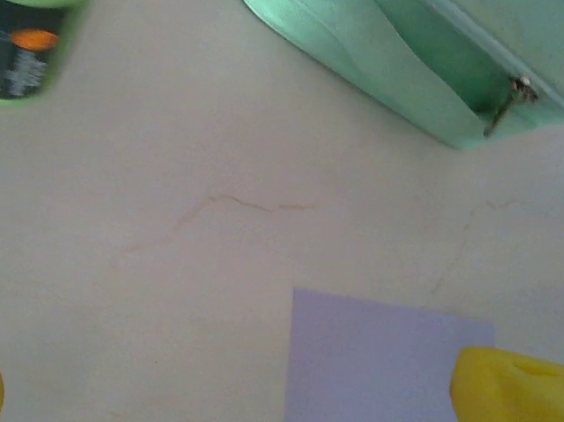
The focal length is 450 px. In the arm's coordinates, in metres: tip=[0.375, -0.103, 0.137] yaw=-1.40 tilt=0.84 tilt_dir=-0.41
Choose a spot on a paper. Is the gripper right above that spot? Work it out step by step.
Paper: at (372, 389)
Spot straight below the gripper: (80, 340)
Gap right in the image ≈ 0.176 m
Gap up in the image ≈ -0.037 m
Image right, in the arm's axes = (cos(yaw), sin(yaw)) = (cos(-1.40), sin(-1.40)) = (0.170, -0.985)
Image up, in the arm's axes = (-sin(yaw), cos(yaw)) = (0.985, 0.170)
Move = gap right * image right + gap up * image up = 0.176 * (0.170, -0.985) + (-0.037) * (0.985, 0.170) = (-0.007, -0.180) m
Goal = tip + move = (0.375, -0.103) + (-0.007, -0.180) = (0.368, -0.283) m
Length of the move = sqrt((-0.007)^2 + (-0.180)^2) = 0.180 m
Lined up (within 0.02 m)? 0.180 >= 0.02, so no
